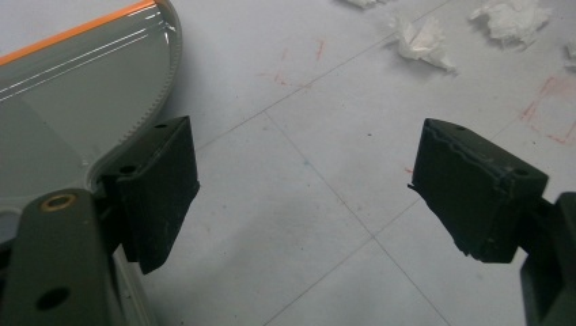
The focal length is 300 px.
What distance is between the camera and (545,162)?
0.502ft

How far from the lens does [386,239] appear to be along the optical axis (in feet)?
0.459

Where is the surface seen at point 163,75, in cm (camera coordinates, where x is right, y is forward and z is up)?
(-8.1, 19.1, 5.7)

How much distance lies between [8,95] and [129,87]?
0.075 metres

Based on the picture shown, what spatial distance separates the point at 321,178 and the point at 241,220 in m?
0.046

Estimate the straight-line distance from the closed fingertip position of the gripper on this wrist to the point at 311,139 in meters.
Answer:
0.060

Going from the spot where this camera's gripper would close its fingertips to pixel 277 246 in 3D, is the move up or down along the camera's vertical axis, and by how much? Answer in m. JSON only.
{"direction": "down", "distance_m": 0.044}

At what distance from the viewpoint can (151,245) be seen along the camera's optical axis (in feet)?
0.246

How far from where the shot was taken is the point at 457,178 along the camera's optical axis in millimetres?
83

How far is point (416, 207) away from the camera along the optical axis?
14.6cm

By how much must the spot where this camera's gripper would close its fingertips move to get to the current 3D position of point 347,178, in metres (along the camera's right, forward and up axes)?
(0.026, 0.047, -0.013)

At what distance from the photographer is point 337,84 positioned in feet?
0.600

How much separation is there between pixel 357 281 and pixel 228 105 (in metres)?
0.121

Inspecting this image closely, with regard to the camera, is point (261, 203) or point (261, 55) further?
point (261, 55)

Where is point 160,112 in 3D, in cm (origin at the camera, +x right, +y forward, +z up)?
(-7.7, 17.8, 3.1)

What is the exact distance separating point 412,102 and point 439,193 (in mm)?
98

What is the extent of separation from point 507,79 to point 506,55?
2.1 cm

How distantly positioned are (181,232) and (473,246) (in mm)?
123

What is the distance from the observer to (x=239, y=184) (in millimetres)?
155

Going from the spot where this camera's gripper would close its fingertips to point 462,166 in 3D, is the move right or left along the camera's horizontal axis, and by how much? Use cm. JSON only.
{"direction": "right", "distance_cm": 4.3}

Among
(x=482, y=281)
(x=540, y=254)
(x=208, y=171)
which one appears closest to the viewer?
(x=540, y=254)

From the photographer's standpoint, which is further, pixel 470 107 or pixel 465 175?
pixel 470 107

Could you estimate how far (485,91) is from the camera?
0.176 metres

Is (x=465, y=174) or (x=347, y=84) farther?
(x=347, y=84)

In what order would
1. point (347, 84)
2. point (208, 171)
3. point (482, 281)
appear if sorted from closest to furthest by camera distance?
point (482, 281) → point (208, 171) → point (347, 84)

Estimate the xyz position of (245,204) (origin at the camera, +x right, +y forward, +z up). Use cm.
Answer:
(-2.2, 15.0, -2.1)

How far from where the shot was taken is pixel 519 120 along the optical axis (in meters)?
0.166
